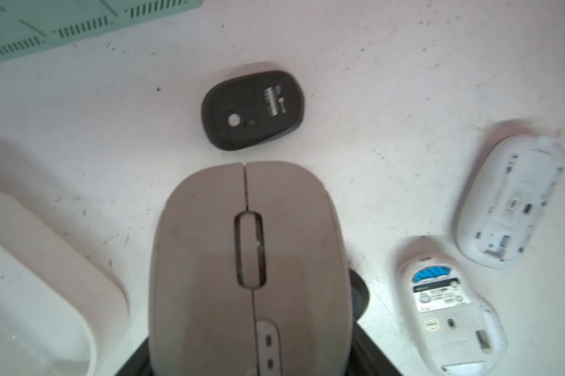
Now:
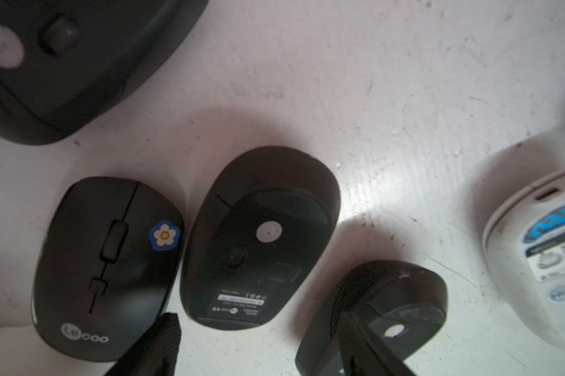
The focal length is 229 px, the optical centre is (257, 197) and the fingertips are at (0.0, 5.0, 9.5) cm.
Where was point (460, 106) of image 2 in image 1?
[393, 204]
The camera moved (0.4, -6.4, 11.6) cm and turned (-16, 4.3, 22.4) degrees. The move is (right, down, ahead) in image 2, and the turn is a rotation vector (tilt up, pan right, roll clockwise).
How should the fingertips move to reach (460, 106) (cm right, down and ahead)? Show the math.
In image 1: (393, 204)
Lens distortion: small
With the camera's turn undone = (393, 204) rotated by (16, -4.3, -22.4) degrees = (358, 90)
Parallax in x = 358 - 460 = -102 px
Pixels from centre = 358 - 257 = 101 px
Depth = (focal length * move right - pixels from centre * move ahead) / parallax = (229 * 0.4 - 101 * 11.6) / (-102) = (91.6 - 1171.6) / (-102) = -1080 / (-102) = 10.6 cm
Right of the camera ~ 9.4 cm
Down from the camera ~ -4.0 cm
From the fingertips = (right, down, depth) - fingertips = (9.4, -4.0, 10.6) - (0.0, 5.0, 9.5) = (9.4, -9.0, 1.1) cm
Would closing now pinch that exact spot? no
